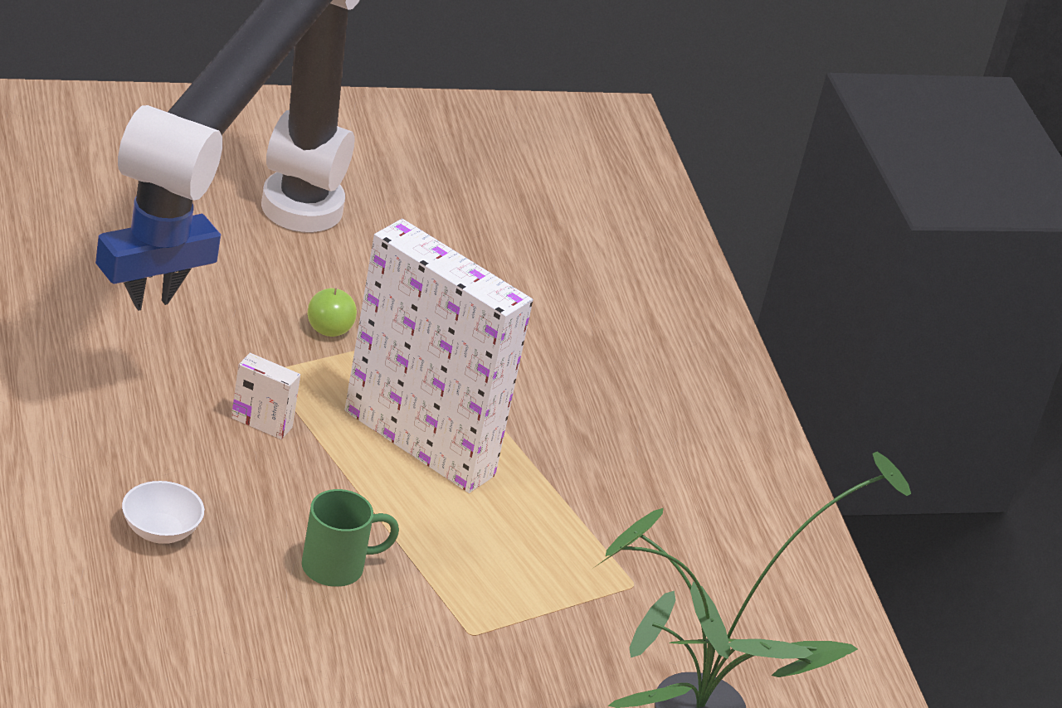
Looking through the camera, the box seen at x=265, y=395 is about 3.43 m away.
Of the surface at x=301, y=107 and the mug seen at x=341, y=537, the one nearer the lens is the mug seen at x=341, y=537.
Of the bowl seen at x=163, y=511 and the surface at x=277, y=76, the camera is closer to the bowl seen at x=163, y=511.
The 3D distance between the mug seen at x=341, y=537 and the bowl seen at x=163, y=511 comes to 0.24 m.
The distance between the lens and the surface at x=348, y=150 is 3.79 m.
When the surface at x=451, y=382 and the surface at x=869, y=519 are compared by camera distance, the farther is the surface at x=869, y=519.
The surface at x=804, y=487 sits 3.55 m from the camera.
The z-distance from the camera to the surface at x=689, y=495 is 3.50 m.
